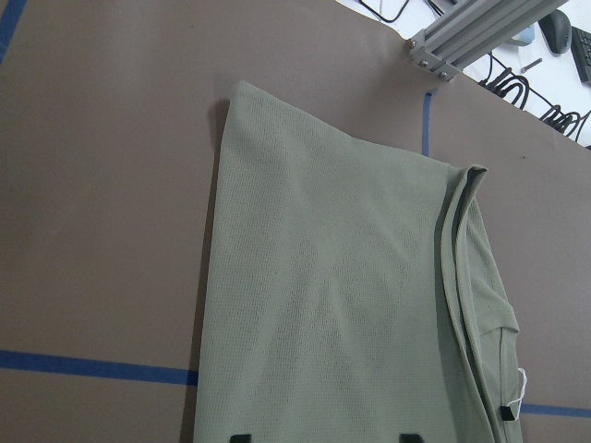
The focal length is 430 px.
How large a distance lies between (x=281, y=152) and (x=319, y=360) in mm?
181

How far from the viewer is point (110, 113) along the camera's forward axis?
31.7 centimetres

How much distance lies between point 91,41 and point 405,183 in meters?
0.316

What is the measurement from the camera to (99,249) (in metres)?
0.290

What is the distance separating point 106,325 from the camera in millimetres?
281

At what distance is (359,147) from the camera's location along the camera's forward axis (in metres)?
0.436

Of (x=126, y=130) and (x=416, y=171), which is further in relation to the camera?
(x=416, y=171)

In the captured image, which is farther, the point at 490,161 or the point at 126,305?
the point at 490,161

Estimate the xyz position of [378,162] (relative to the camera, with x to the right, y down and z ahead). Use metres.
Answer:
(0.085, -0.063, 0.444)

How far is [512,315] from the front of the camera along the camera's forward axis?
0.486 meters

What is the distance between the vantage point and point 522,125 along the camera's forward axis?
1.990ft

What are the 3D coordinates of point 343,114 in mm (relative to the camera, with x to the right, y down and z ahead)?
(48, -111, 437)

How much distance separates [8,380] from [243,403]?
14.6cm

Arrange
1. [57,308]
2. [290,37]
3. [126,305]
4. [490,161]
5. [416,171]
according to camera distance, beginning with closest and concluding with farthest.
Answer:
[57,308] < [126,305] < [290,37] < [416,171] < [490,161]

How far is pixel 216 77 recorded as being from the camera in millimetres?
373

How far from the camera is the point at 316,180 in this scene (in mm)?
398

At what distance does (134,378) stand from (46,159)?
0.158 metres

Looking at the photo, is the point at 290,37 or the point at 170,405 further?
the point at 290,37

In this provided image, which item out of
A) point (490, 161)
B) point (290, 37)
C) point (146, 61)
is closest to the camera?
point (146, 61)

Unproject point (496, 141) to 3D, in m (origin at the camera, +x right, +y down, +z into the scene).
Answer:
(0.263, -0.108, 0.564)

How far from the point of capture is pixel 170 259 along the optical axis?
31.3cm

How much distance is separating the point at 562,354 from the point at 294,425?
0.384 metres

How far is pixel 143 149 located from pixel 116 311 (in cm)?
12.1
